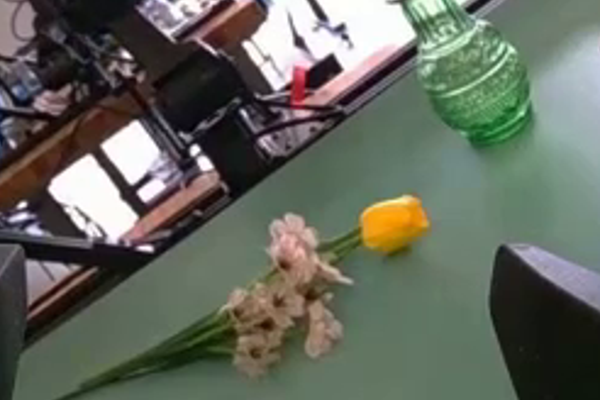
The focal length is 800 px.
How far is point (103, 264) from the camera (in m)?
0.796
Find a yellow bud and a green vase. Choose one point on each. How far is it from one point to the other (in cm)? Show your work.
Yellow bud: pixel (393, 223), depth ≈ 53.6 cm
Green vase: pixel (476, 84), depth ≈ 56.6 cm
Offset in the image plane ≈ 11.7 cm
Depth offset = 56.6 − 53.6 = 3.0 cm
Straight-line distance = √(offset in the image plane² + depth offset²) = √(11.7² + 3.0²) = 12.1 cm
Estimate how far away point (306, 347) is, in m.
0.513
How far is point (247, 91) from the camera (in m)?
0.771
